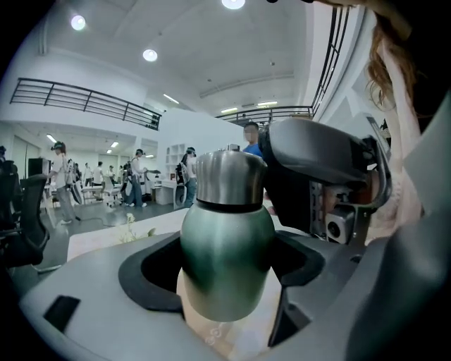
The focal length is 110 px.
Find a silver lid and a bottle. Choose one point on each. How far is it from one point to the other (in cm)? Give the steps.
Silver lid: pixel (229, 175), depth ≈ 11.1 cm
Bottle: pixel (227, 228), depth ≈ 11.3 cm
Offset across the image ≈ 6.0 cm
Depth offset = 11.3 − 11.1 = 0.2 cm
Distance = √(offset across the image² + depth offset²) = √(6.0² + 0.2²) = 6.0 cm
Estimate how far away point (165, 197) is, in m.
2.933
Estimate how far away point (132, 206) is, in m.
2.468
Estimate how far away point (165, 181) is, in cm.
282.0
